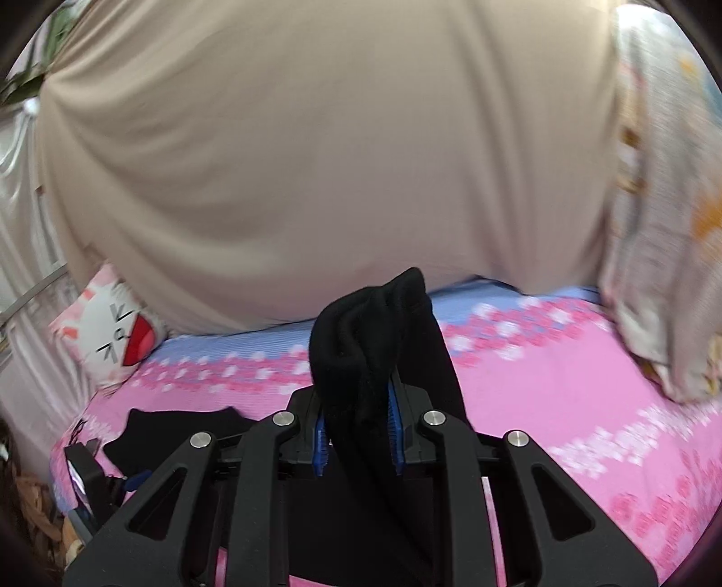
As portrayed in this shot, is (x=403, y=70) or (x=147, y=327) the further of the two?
(x=147, y=327)

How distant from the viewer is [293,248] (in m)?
0.430

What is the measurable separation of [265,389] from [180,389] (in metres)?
0.267

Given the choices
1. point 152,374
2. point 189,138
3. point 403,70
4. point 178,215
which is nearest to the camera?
point 403,70

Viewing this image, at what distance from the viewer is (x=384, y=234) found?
413 millimetres

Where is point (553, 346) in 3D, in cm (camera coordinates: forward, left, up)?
(36.2, -31.1, -7.9)

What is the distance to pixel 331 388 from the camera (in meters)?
0.098

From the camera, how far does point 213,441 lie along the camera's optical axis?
6.7cm

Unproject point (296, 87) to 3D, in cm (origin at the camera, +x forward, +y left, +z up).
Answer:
(28.4, 8.3, 27.6)

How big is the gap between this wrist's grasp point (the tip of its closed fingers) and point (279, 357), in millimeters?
483

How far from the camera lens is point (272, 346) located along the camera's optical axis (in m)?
0.611

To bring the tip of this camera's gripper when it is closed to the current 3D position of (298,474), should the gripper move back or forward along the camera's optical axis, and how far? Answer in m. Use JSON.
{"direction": "back", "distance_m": 0.061}

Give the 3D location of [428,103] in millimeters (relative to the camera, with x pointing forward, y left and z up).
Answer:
(295, -91, 255)

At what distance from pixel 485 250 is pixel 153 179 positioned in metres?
0.597

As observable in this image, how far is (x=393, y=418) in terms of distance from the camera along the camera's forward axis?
0.282ft

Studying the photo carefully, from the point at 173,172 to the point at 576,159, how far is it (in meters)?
0.644

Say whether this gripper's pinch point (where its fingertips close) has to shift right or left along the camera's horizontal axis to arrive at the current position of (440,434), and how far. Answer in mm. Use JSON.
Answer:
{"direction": "right", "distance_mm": 23}

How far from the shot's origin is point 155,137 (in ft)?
1.016

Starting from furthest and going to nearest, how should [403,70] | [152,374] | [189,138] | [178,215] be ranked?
[152,374] > [178,215] > [189,138] > [403,70]

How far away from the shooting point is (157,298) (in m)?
0.593

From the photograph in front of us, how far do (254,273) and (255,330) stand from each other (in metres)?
0.245

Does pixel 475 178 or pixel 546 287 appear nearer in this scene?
pixel 475 178

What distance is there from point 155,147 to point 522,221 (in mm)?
615

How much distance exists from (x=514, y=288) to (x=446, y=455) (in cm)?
52.0

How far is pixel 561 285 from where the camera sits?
430mm

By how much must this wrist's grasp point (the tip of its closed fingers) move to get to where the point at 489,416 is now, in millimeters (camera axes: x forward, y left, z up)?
(184, -170, -119)

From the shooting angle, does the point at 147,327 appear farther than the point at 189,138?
Yes
